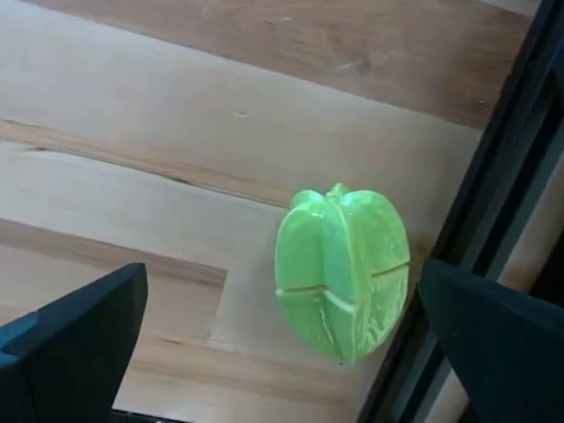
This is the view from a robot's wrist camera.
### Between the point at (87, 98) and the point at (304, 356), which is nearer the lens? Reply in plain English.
Between the point at (304, 356) and the point at (87, 98), the one closer to the camera is the point at (87, 98).

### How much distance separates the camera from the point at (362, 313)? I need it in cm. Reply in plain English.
The distance from the camera to the point at (362, 313) is 14.1 cm.

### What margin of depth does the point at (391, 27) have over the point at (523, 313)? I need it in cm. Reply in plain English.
Taking the point at (523, 313) as the reference, the point at (391, 27) is farther away by 6.9 cm.

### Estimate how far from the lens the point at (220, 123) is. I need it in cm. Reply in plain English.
Seen from the camera, the point at (220, 123) lies at a depth of 15.0 cm.

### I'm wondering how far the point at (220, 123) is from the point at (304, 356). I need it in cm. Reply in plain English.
The vector from the point at (304, 356) to the point at (220, 123) has a length of 12.2 cm.

